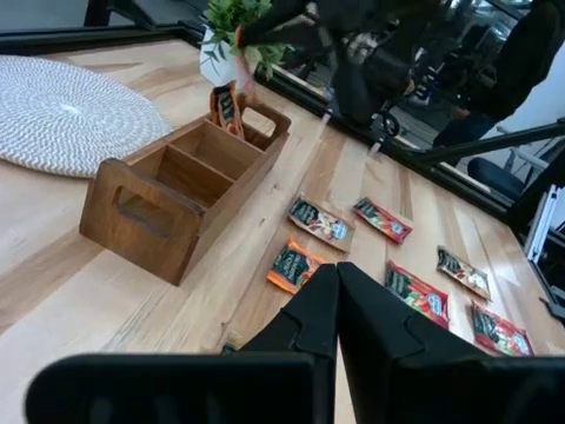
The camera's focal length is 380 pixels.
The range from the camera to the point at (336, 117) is 0.733 m.
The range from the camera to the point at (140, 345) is 0.226 m.
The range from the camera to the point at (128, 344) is 0.223 m.
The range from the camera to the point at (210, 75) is 0.613 m.
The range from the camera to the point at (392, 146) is 0.737 m.
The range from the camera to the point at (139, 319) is 0.238 m.
